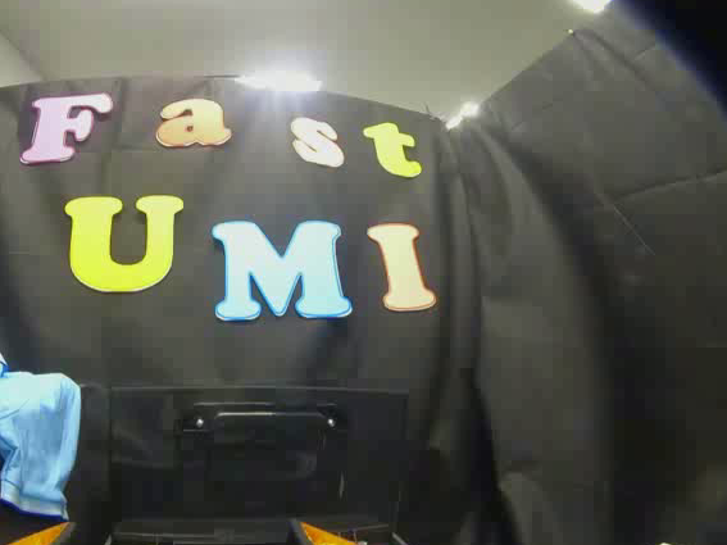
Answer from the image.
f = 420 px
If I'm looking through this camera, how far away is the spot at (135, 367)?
Looks like 0.858 meters.
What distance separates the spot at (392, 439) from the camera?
I'd estimate 0.481 meters.
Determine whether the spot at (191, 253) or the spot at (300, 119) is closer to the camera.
That would be the spot at (191, 253).
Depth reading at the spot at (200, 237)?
About 1.050 meters from the camera.
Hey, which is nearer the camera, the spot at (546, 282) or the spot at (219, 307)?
The spot at (219, 307) is closer.
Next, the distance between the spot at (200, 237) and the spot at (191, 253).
They're about 0.057 meters apart.
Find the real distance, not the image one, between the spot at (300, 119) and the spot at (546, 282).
About 0.941 meters apart.
